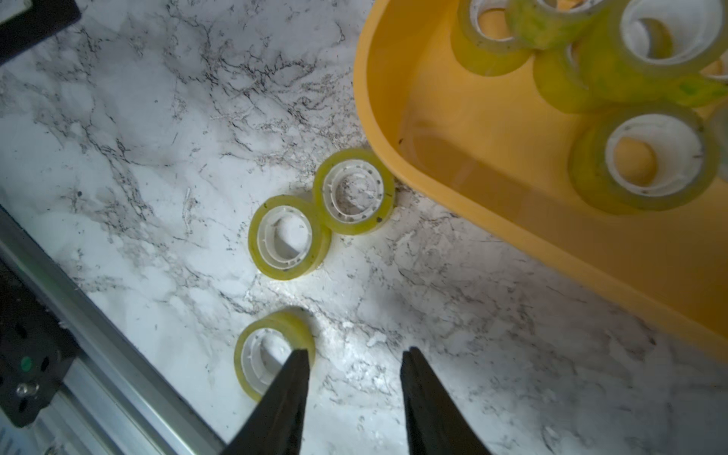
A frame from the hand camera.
- Seen from the camera, would moving leftward make the gripper's sideways miss of the tape roll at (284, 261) worse?
= no
- With the camera's rightward direction counted as positive, is the sideways correction the gripper needs to line up with the tape roll negative or positive?
= negative
